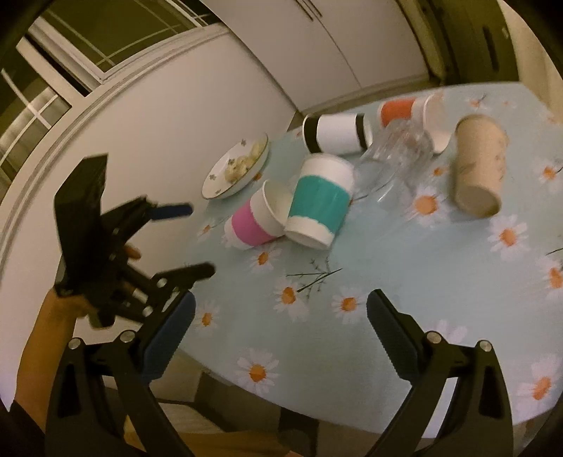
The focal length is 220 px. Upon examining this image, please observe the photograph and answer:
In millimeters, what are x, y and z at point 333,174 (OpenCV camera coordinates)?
(57, -62, 217)

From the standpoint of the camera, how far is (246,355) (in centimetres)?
23.0

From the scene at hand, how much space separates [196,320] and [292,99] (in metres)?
1.54

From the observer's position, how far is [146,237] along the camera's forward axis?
24.01 inches

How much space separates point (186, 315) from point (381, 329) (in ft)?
0.32

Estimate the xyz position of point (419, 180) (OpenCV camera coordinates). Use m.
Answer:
(0.152, -0.058, 0.192)

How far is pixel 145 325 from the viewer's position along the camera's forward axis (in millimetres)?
74

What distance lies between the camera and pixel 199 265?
0.18 metres

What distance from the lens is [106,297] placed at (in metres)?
0.13

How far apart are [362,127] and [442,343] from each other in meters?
0.27

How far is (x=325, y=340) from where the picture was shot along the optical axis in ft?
0.62

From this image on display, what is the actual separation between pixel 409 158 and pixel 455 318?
15.6 centimetres

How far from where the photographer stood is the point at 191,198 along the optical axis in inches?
30.44

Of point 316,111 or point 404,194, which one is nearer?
point 404,194

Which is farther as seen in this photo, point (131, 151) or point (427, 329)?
point (131, 151)

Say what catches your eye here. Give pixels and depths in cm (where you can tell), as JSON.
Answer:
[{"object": "white plate", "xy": [225, 179]}, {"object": "pink-banded cup", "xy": [252, 218], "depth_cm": 26.6}, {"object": "teal-banded cup", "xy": [320, 202], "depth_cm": 21.5}, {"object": "clear glass", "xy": [398, 154]}, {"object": "brown cup", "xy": [478, 165]}, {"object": "black-and-white cup", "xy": [336, 134], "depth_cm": 27.3}]

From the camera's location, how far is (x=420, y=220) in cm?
19.1

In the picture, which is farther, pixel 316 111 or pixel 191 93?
pixel 316 111
